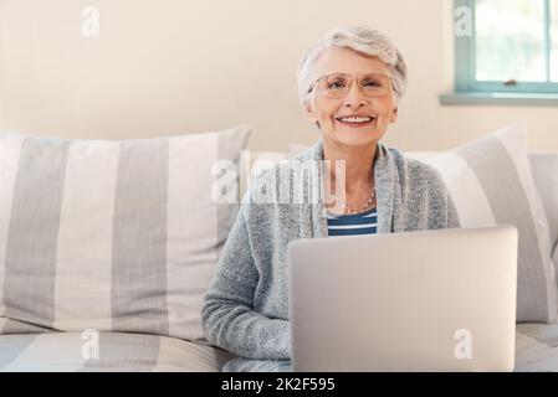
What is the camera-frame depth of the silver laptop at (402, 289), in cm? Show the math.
Edges: (289, 297), (516, 297)
Actual size across the view ≈ 32.2 cm
Apparent size = 516 - 289 = 227 px
Focal length ≈ 1330 px
Distance from the camera = focal length × actual size / apparent size = 1330 × 32.2 / 227 = 188.7 cm
